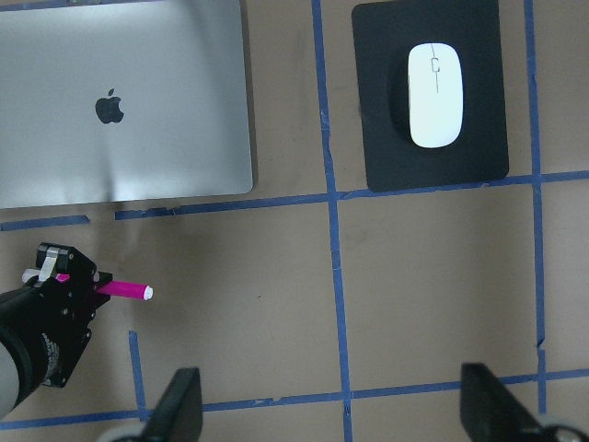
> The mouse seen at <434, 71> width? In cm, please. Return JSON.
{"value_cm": 5.7}
